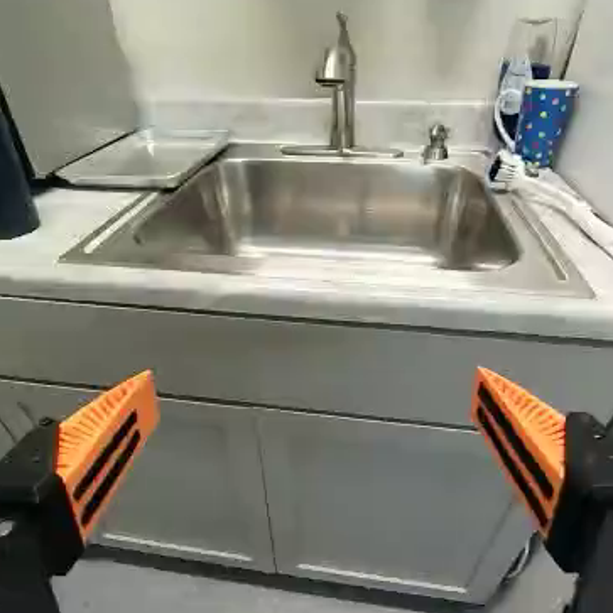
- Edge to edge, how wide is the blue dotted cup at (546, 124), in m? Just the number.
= 0.080
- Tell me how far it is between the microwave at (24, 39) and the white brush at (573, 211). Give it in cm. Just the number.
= 86.1
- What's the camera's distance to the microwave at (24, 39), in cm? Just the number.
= 61.3
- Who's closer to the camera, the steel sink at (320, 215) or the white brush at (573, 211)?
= white brush
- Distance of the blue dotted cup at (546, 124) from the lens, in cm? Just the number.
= 71.7
